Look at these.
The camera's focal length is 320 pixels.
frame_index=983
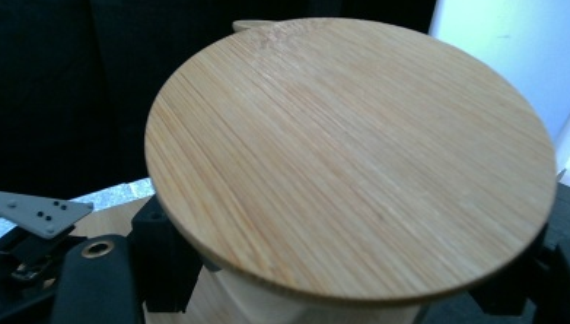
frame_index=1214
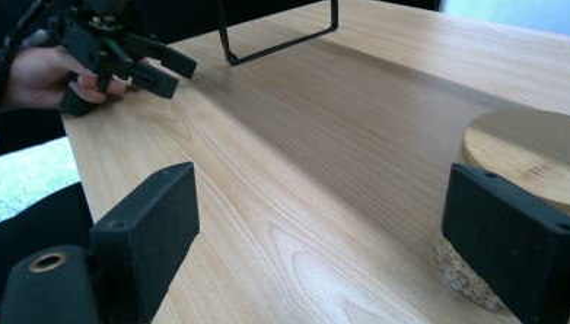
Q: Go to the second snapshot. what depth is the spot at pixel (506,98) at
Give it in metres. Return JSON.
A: {"answer_m": 0.32}
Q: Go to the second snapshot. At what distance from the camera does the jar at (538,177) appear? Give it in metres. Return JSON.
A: {"answer_m": 0.12}
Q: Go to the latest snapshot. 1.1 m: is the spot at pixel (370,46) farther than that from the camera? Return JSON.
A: {"answer": false}
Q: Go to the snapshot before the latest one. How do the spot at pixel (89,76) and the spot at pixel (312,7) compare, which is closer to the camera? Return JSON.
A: {"answer": "spot at pixel (89,76)"}
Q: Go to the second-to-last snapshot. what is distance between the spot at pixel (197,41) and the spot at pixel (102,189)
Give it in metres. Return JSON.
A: {"answer_m": 0.68}
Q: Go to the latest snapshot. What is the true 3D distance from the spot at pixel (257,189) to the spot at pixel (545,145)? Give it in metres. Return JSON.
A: {"answer_m": 0.18}
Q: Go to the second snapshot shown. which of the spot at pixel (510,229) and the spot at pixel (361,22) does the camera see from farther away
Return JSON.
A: {"answer": "spot at pixel (361,22)"}
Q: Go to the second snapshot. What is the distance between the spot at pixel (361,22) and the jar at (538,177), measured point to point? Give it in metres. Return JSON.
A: {"answer_m": 0.48}
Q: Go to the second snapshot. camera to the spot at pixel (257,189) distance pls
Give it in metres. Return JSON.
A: {"answer_m": 0.25}
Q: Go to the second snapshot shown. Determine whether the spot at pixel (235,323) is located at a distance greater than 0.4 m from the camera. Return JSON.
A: {"answer": false}
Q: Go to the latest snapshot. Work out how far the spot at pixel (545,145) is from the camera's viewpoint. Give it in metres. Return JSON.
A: {"answer_m": 0.13}
